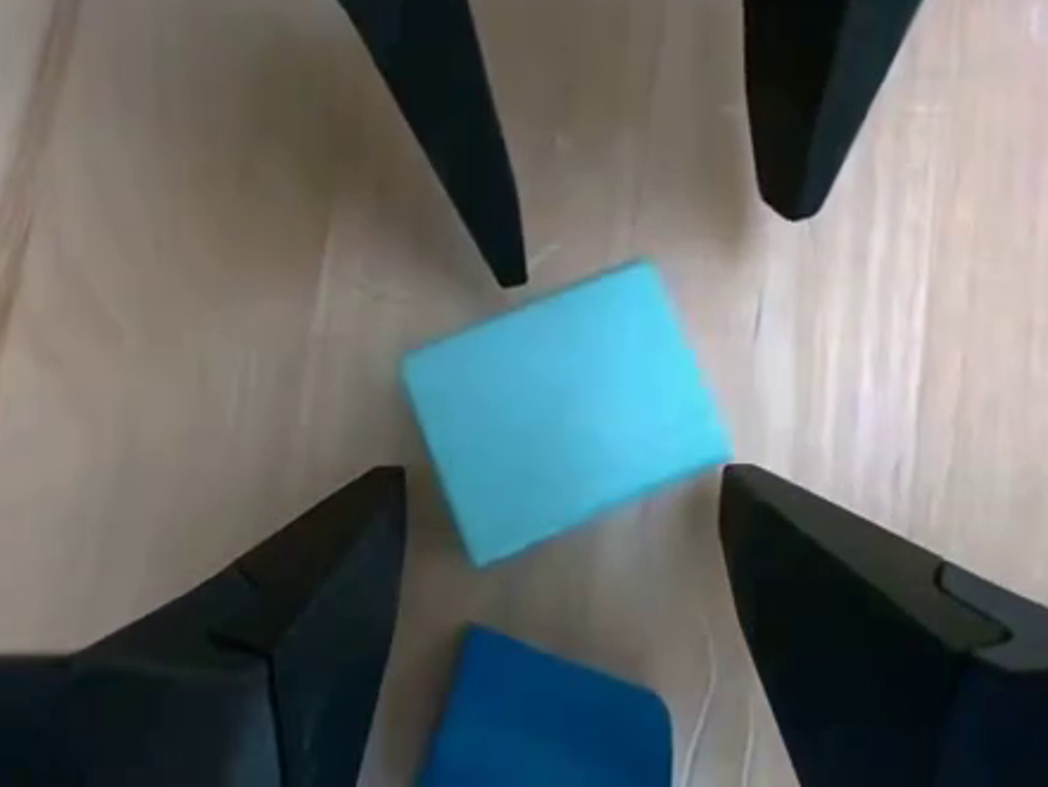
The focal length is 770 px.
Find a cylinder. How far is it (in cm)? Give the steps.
Location: (547, 728)
Edges: (445, 706), (664, 706)
Size in pixels = 664 − 445 = 219 px
Actual size ≈ 3.0 cm
Depth = focal length × actual size ÷ size in pixels = 770 × 3.0 ÷ 219 = 10.5 cm
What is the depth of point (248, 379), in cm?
11.8
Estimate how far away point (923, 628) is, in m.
0.06
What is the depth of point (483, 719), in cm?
10.4
